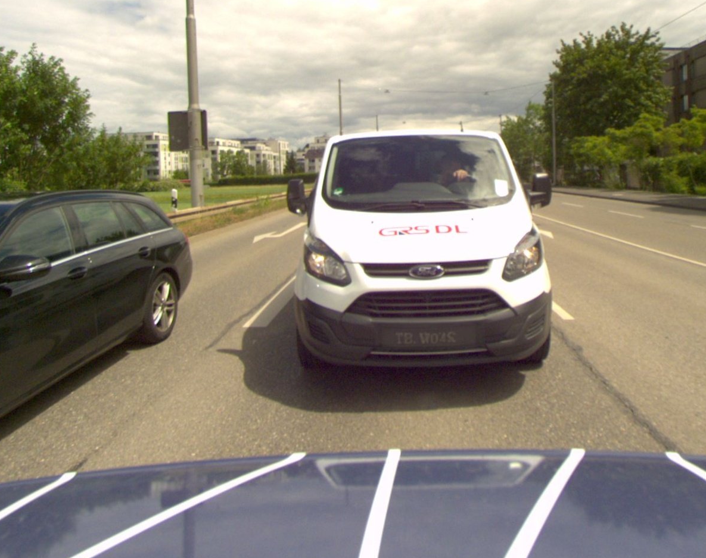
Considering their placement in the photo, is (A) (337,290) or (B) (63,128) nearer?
(A) (337,290)

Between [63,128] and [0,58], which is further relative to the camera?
[63,128]

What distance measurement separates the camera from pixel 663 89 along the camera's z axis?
4378 centimetres

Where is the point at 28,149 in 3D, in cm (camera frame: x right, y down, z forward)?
(-526, -216, 912)

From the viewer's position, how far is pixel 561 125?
161 feet

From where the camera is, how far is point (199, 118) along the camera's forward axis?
53.3 ft

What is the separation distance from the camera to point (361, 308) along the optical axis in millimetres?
3516

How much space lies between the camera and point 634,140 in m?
33.4

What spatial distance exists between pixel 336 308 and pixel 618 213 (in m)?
19.0

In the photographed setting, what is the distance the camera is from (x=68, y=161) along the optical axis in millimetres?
9341

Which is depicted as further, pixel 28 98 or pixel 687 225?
pixel 687 225

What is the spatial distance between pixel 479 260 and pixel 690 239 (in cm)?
1116

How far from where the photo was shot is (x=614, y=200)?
27.4m

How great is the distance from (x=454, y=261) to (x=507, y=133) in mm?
68029

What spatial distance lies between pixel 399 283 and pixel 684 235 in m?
12.4

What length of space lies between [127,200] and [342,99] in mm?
39071

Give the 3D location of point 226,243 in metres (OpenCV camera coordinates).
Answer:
(-3.02, -0.92, 13.68)

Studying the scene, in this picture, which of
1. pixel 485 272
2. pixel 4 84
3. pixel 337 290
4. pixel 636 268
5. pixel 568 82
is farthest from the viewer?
pixel 568 82

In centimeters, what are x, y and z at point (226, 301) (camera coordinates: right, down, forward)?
(-168, 26, 777)

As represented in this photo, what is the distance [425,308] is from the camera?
3499mm

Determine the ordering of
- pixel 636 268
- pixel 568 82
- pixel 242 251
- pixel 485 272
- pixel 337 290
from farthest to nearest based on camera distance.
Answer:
pixel 568 82 → pixel 242 251 → pixel 636 268 → pixel 337 290 → pixel 485 272

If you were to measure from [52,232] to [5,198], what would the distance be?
17.4ft

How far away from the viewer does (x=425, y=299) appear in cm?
351
